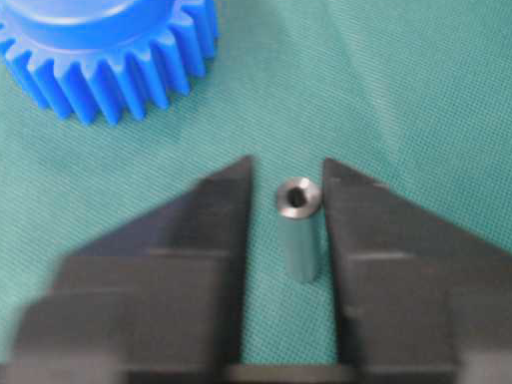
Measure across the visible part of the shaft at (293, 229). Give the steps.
Real size ≈ 1.0 cm
Opposite edges: (277, 229), (316, 229)
Size in pixels = 316 - 277 = 39 px
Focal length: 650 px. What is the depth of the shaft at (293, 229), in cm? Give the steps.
Distance = focal length × real size / size in pixels = 650 × 1.0 / 39 = 16.7 cm
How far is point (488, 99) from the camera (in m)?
0.23
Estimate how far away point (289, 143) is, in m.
0.22
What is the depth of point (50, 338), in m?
0.08
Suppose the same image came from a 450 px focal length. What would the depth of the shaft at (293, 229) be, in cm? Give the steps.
Distance = focal length × real size / size in pixels = 450 × 1.0 / 39 = 11.5 cm
